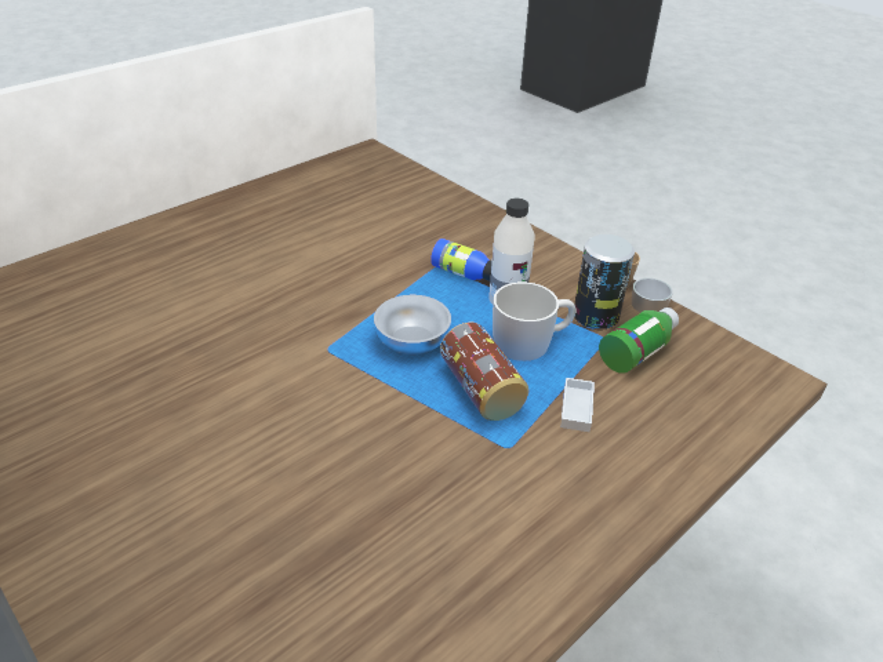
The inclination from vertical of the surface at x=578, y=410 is 90 degrees.
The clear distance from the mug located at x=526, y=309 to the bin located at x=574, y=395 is 2.3 inches.
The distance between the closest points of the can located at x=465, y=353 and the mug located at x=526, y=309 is 0.7 inches.
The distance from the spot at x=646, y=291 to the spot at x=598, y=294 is 5.6 inches.
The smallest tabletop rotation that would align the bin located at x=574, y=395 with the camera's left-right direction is 79 degrees.
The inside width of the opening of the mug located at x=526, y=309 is 3.1 inches.
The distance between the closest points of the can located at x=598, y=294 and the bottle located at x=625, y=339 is 1.0 inches.
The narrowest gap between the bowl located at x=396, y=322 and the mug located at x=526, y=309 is 2.2 inches.
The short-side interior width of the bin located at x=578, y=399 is 1.2 inches.
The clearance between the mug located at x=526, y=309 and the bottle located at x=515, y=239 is 1.2 inches.
